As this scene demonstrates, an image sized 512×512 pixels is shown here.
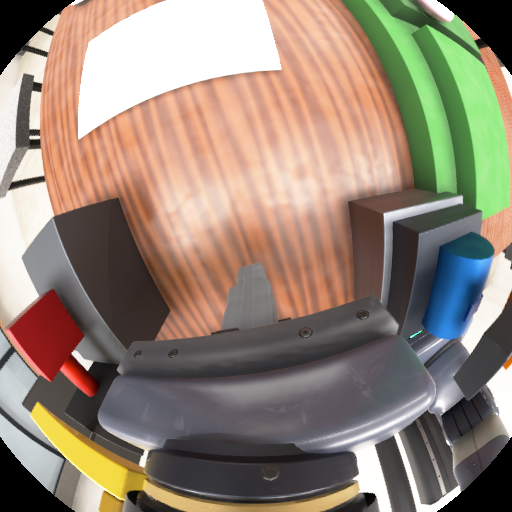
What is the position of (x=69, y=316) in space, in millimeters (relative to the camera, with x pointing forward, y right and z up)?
(134, -217, -70)

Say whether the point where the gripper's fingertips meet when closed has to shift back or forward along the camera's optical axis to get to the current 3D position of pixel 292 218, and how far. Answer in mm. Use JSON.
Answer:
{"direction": "forward", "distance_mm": 74}

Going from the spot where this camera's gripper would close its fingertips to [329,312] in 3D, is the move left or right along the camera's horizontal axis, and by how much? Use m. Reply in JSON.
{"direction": "right", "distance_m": 0.028}

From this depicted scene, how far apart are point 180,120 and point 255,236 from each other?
180 mm

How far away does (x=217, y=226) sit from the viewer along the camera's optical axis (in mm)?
233

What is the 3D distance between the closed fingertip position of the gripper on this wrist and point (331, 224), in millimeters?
139

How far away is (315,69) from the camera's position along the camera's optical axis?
0.15 meters

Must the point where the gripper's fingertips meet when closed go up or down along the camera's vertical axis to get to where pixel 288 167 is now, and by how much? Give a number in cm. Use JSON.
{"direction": "up", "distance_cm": 12.1}

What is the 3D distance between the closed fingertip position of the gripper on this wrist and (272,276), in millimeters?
110

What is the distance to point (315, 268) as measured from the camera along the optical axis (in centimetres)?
25.7

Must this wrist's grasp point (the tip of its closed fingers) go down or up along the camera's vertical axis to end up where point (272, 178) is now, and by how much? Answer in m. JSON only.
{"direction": "up", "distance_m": 0.107}

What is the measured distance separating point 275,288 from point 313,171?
16.7cm

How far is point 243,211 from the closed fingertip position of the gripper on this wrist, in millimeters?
100

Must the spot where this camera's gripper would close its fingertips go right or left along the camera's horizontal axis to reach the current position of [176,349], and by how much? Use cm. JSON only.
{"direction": "left", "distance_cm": 2.9}

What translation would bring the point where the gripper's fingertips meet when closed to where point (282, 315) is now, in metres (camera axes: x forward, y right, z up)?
(0.134, 0.045, -0.079)

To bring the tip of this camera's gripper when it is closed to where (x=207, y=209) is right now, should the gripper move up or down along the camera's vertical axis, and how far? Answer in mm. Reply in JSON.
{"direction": "up", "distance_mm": 73}

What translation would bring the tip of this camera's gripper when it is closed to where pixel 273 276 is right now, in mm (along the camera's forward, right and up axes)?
(106, 27, -13)

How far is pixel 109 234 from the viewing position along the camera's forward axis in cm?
18.7

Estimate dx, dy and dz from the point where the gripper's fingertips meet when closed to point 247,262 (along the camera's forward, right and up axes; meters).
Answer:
(0.098, -0.009, 0.007)

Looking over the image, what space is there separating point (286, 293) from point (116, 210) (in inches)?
10.75
